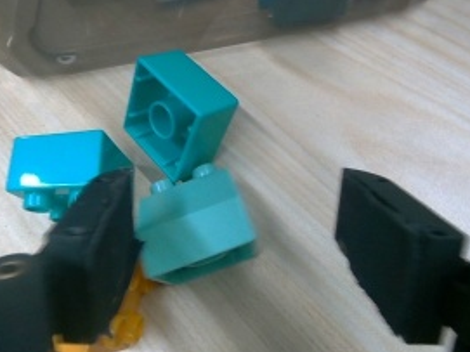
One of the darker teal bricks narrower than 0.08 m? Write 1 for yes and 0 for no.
1
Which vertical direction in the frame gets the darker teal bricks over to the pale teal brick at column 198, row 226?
down
